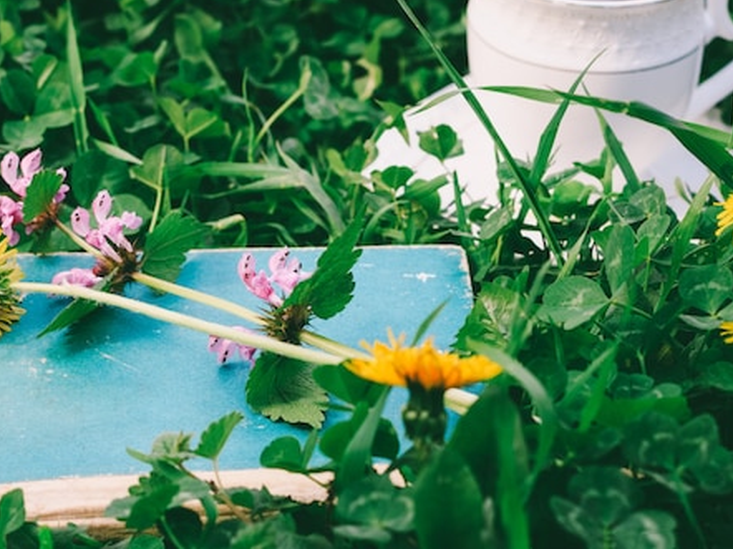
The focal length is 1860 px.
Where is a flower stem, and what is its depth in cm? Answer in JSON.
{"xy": [231, 334], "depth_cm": 51.8}
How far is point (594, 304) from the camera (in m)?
0.513
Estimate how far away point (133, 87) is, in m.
0.705
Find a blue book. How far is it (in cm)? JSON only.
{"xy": [148, 380], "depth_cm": 53.1}
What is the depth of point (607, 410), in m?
0.469
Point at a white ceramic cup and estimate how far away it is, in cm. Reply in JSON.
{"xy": [606, 27], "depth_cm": 60.8}
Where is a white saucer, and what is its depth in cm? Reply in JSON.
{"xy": [486, 158], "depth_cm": 65.3}
